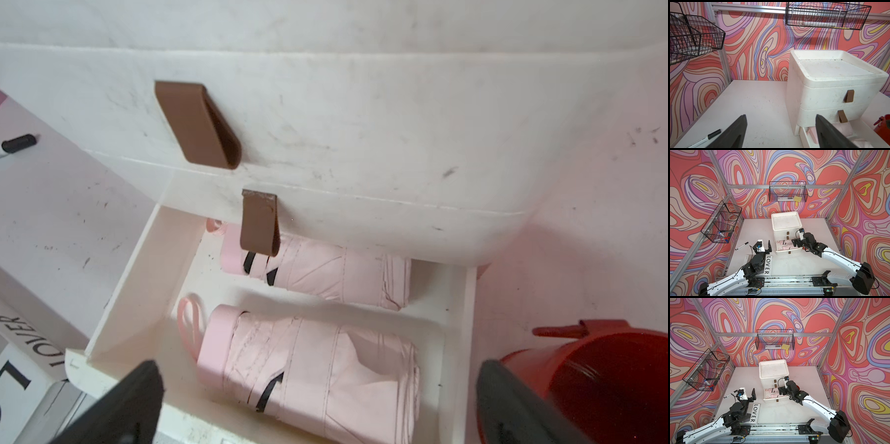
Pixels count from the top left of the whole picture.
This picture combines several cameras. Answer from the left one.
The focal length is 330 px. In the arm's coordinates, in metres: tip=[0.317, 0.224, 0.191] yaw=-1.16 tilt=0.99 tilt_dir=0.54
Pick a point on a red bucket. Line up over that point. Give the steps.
Red bucket: pixel (665, 396)
Where the gripper would land: (363, 386)
Gap right in the picture ≈ 0.156 m
Gap up in the picture ≈ -0.003 m
Picture right, in the arm's axes = (cos(yaw), sin(yaw)) = (cos(-1.16), sin(-1.16)) = (0.399, -0.917)
Picture up, in the arm's axes = (-sin(yaw), cos(yaw)) = (0.917, 0.399)
Move = gap right * picture right + gap up * picture up = 0.156 * (0.399, -0.917) + (-0.003) * (0.917, 0.399) = (0.059, -0.144) m
Target = tip + move = (0.317, 0.224) + (0.059, -0.144) = (0.376, 0.080) m
Length of the move = sqrt(0.059^2 + (-0.144)^2) = 0.156 m
Lined up before moving (within 0.02 m)? 0.156 >= 0.02, so no
